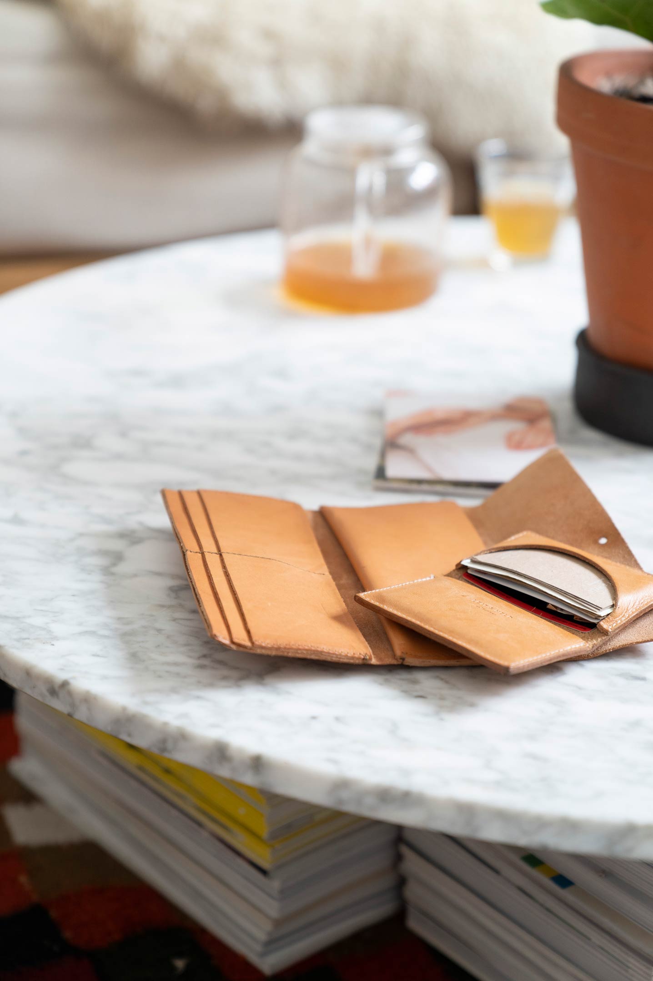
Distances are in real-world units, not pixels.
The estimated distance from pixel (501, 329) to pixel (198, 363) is 21.8cm.
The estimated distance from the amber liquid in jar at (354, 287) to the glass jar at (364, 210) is 7.5cm.
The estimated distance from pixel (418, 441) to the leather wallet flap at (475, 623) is 22.7cm.
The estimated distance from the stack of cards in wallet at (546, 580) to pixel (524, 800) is 12.4cm.
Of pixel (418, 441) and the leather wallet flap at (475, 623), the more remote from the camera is pixel (418, 441).
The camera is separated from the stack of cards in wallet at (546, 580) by 72.0cm.
